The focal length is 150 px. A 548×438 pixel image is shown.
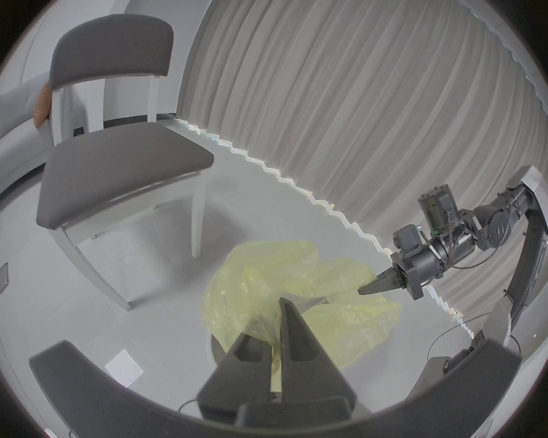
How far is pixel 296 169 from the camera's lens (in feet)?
4.506

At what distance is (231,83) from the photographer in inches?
48.02

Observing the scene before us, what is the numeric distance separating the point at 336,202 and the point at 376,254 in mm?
581

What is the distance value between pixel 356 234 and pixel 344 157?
2.227 feet

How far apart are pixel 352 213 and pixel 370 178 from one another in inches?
13.76

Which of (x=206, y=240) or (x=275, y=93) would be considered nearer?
(x=206, y=240)

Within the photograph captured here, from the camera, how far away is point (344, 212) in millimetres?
1350

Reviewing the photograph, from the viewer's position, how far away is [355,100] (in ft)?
2.951

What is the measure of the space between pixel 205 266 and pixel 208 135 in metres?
1.667

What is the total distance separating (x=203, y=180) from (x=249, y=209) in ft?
1.915

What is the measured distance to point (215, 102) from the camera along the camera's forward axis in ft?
4.432

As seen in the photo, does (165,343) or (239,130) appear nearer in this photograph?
(165,343)

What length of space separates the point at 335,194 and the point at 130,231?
1.463 meters

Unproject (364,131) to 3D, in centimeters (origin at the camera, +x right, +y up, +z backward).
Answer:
(68.9, 66.3, -97.3)

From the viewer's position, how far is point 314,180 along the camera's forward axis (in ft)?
4.408

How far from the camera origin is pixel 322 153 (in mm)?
1190

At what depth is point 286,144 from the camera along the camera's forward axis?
1.328 m

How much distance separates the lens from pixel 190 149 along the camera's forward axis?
0.322 m

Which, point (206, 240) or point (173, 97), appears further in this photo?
point (173, 97)

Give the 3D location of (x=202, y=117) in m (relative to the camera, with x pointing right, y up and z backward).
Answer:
(-0.838, 1.198, -1.507)

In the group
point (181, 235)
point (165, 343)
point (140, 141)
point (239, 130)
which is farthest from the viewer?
point (239, 130)

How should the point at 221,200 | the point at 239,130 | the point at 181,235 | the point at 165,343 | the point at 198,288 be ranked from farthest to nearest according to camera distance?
the point at 239,130 > the point at 221,200 > the point at 181,235 > the point at 198,288 > the point at 165,343

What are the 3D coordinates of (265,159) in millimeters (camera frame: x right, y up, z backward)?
(-80, 586, -1470)
